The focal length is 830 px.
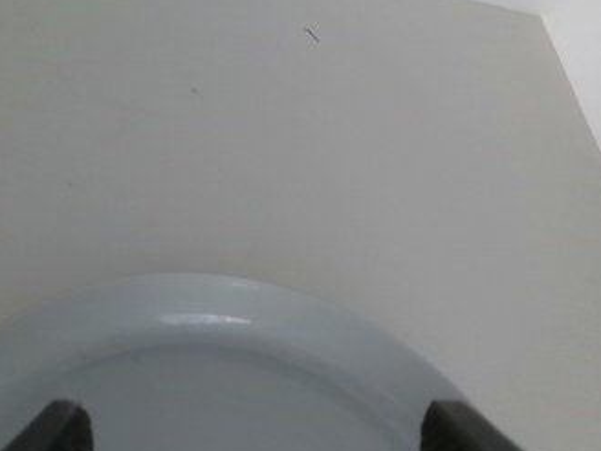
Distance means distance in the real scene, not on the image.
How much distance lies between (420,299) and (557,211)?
11.9 centimetres

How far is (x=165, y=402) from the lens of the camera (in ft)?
0.873

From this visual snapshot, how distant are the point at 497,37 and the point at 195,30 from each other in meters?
0.219

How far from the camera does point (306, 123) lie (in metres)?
0.434

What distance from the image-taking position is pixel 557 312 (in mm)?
372

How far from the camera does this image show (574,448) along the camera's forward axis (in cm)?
31.3

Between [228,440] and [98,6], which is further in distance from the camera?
[98,6]

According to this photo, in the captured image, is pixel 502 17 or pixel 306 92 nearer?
pixel 306 92

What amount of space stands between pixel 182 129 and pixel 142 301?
140mm

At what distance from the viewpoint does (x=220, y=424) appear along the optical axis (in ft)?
0.874

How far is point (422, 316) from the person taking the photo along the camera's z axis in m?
0.346

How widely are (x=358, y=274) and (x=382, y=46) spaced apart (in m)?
0.215

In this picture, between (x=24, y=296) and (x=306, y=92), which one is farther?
(x=306, y=92)

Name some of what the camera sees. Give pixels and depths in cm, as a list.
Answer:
- grey-blue bowl (218, 336): 29.1 cm

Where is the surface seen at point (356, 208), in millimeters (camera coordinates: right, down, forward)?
(26, -8, 390)

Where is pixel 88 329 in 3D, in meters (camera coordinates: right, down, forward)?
(-0.070, 0.034, 0.269)

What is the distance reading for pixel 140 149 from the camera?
37.9 centimetres

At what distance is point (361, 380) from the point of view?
292 mm
